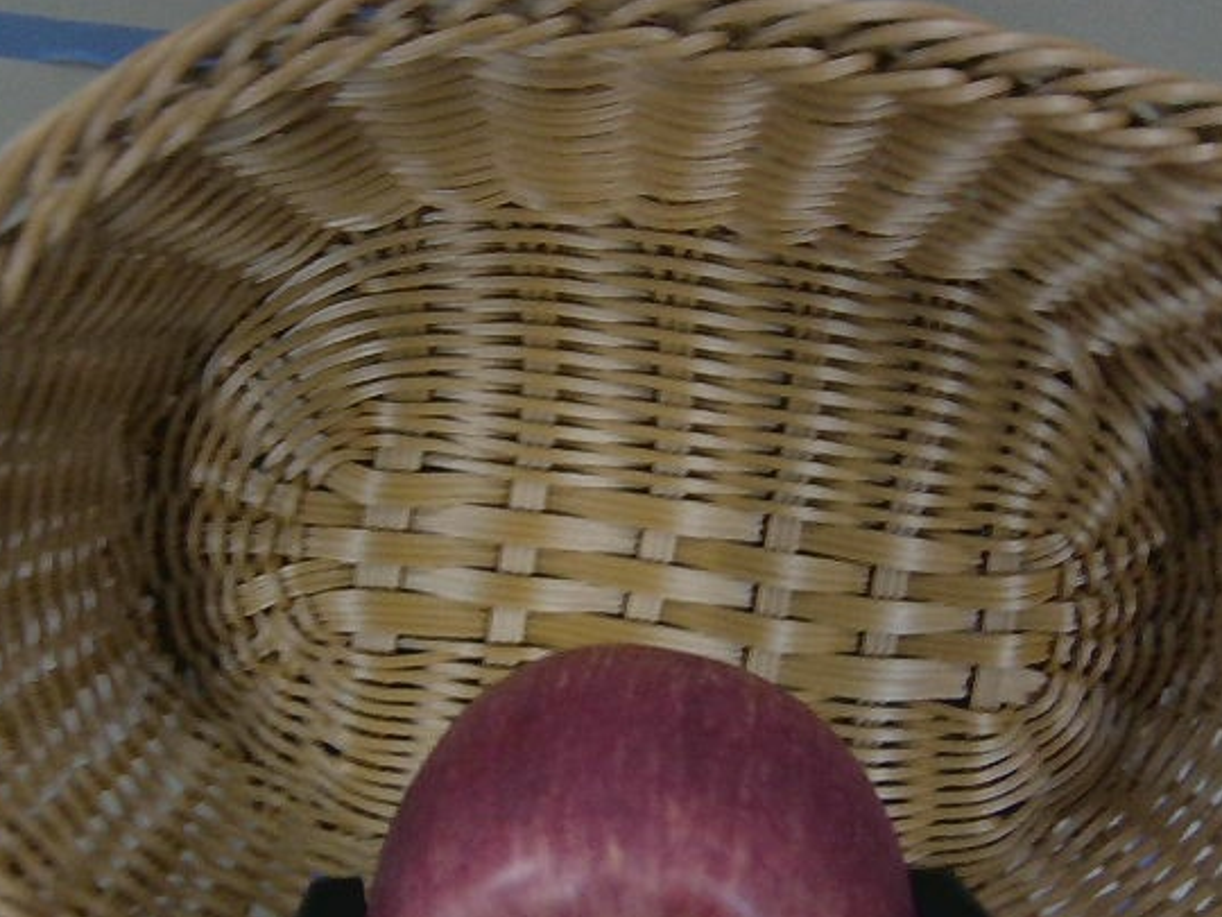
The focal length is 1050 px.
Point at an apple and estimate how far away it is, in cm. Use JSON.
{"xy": [643, 875], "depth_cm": 11.5}
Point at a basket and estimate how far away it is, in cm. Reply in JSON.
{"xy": [397, 347], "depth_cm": 25.3}
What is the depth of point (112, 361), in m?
0.23
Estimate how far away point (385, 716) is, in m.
0.27
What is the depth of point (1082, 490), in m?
0.28
